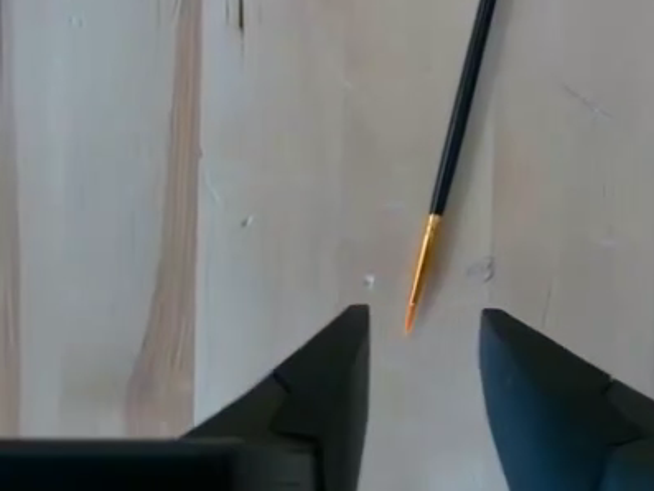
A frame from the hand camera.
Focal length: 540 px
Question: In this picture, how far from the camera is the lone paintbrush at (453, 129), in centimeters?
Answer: Approximately 14.7 cm.

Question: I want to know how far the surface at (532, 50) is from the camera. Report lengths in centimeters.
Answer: Approximately 14.4 cm.

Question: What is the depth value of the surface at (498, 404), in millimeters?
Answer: Approximately 92 mm.

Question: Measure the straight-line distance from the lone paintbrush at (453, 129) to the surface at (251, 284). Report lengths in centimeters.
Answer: Approximately 7.4 cm.

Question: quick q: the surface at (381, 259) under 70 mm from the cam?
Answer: Nope.

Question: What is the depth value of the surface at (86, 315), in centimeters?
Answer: Approximately 17.2 cm.

